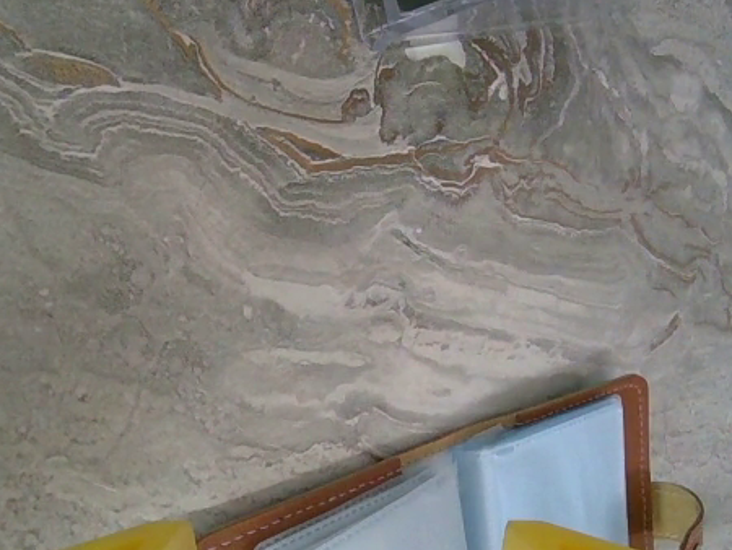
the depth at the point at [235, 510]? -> 135 mm
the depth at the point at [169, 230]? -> 127 mm
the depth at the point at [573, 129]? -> 209 mm
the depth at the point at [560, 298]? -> 205 mm
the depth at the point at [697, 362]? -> 262 mm
